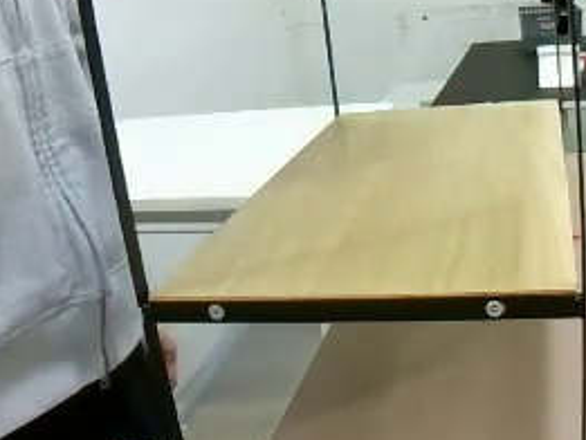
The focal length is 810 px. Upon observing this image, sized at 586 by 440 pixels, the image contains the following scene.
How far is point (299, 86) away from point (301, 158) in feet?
10.389

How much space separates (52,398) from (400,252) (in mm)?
333

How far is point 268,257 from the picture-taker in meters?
0.412

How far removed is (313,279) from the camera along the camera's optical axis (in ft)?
1.231

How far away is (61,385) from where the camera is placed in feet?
1.982

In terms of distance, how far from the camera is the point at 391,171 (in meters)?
0.526

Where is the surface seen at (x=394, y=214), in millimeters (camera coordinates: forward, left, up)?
(448, -56, 3)

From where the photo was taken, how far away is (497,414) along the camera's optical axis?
0.527m

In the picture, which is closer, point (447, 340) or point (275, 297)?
point (275, 297)

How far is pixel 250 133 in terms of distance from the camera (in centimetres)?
146.8

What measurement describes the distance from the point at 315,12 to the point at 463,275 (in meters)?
3.407

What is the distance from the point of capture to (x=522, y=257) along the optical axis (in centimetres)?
36.8

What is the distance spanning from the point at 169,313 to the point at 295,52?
3.379 m

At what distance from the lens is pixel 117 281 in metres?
0.667

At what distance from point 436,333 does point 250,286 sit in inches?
12.25

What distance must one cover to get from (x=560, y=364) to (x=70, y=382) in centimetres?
37.4

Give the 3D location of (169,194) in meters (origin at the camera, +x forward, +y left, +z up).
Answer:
(1.155, 0.177, 0.037)

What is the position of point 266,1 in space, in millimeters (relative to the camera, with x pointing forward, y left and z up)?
(3360, 118, 926)

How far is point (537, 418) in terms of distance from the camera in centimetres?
51.3
